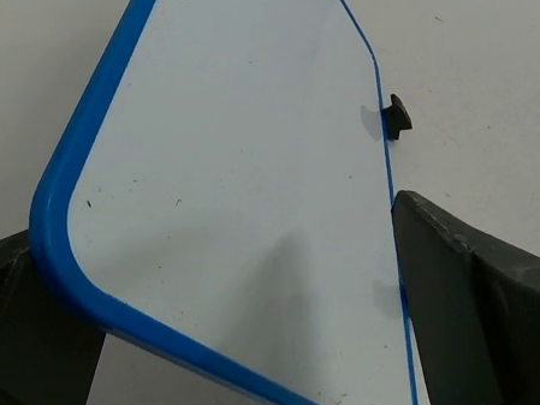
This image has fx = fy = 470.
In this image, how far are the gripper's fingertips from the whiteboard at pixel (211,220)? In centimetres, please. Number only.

2.1

